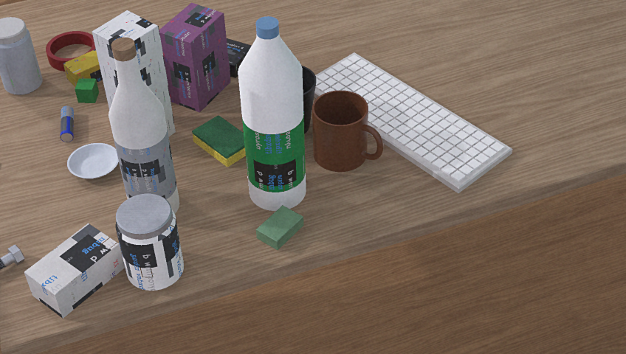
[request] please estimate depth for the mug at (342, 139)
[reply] Maybe 1.40 meters.
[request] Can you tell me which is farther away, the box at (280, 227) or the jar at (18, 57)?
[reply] That would be the jar.
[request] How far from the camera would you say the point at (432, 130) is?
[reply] The point at (432, 130) sits about 1.49 meters away.
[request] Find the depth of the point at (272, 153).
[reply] Its depth is about 1.31 meters.
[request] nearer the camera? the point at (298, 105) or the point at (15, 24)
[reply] Going with the point at (298, 105).
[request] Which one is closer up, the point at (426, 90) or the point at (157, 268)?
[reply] The point at (157, 268), it seems.
